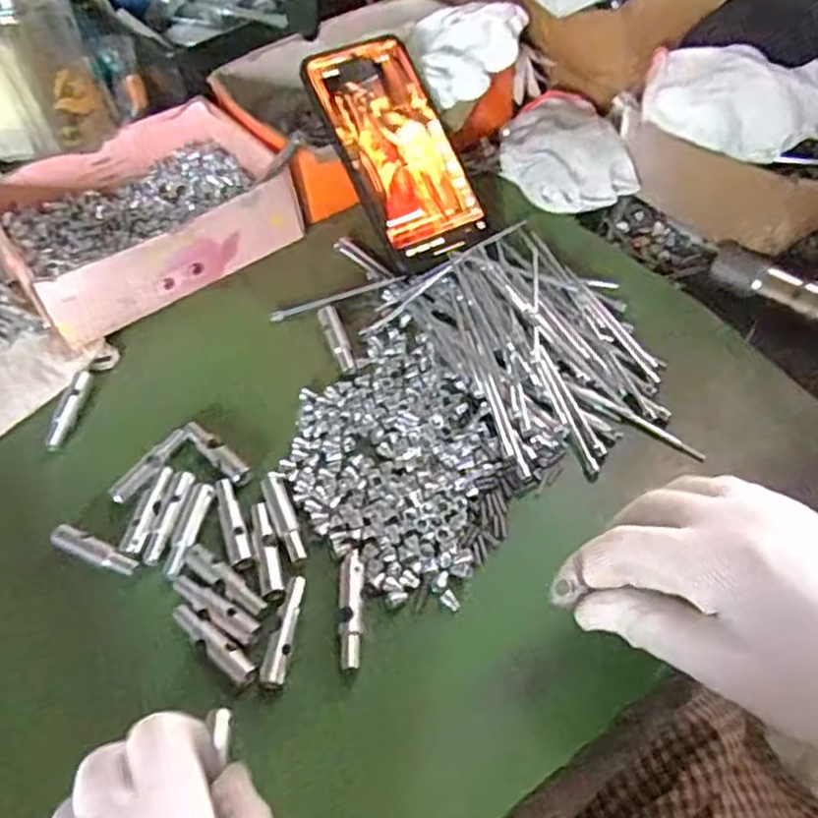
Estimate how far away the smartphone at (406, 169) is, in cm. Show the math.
Opposite edges: (336, 48), (441, 262)
Real size parallel to the image plane ≈ 15.8 cm
Apparent size = √((441 − 336)² + (262 − 48)²) = 238 px
Focal length ≈ 720 px
Depth = focal length × real size / apparent size = 720 × 15.8 / 238 = 47.8 cm
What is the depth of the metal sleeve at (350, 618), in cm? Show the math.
Opposite edges: (353, 549), (349, 672)
Real size parallel to the image plane ≈ 5.8 cm
Apparent size = √((353 − 349)² + (672 − 549)²) = 123 px
Depth = focal length × real size / apparent size = 720 × 5.8 / 123 = 34.0 cm
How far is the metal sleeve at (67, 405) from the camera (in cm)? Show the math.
Opposite edges: (88, 370), (50, 451)
Real size parallel to the image plane ≈ 5.3 cm
Apparent size = √((88 − 50)² + (451 − 370)²) = 89 px
Depth = focal length × real size / apparent size = 720 × 5.3 / 89 = 42.9 cm
